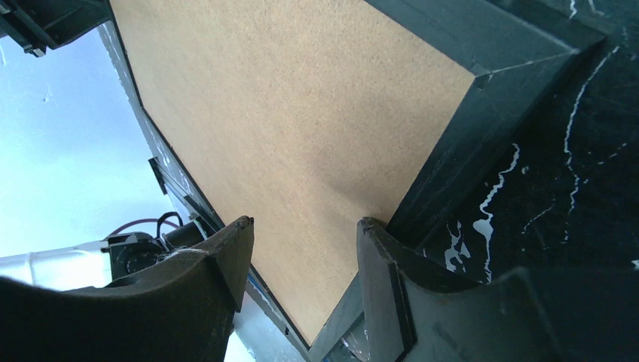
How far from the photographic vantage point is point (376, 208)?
0.489 feet

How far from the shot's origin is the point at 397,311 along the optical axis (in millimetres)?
75

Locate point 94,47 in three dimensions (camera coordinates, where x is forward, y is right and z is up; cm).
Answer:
(60.2, -42.1, 25.6)

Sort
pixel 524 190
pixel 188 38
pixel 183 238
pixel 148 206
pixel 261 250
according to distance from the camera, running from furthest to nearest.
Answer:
pixel 148 206 > pixel 183 238 > pixel 261 250 > pixel 188 38 > pixel 524 190

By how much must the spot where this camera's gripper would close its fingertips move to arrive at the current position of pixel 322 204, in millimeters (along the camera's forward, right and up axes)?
(37, 9, 6)

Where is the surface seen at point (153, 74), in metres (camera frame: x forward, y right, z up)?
(0.361, -0.186, 0.123)

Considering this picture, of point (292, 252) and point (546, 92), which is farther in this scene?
point (292, 252)

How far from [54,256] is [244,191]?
1.021 ft

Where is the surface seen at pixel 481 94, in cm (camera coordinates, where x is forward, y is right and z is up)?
(8.9, 4.4, 2.4)

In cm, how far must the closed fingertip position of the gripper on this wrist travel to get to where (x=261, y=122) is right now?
8.3

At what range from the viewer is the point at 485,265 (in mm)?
121

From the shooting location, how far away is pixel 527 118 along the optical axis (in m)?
0.084

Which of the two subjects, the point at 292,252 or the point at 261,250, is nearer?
the point at 292,252

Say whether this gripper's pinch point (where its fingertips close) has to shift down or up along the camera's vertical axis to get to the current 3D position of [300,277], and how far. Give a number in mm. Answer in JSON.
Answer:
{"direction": "down", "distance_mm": 59}

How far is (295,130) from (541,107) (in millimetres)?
116

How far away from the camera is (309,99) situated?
15.3 cm

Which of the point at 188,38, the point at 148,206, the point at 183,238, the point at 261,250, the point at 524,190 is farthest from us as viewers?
the point at 148,206

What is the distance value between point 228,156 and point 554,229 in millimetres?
240

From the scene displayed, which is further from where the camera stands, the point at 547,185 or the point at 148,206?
the point at 148,206

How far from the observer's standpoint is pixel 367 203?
6.02 inches

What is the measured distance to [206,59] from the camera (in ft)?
0.749

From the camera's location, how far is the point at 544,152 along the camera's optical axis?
0.088 m

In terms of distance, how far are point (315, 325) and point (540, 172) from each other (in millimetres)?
251

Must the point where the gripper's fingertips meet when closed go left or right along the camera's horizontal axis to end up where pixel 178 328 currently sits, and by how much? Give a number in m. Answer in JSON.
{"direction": "left", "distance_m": 0.022}

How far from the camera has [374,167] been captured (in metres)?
0.138

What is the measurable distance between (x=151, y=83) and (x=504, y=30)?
1.314 ft

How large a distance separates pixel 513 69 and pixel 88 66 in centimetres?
73.7
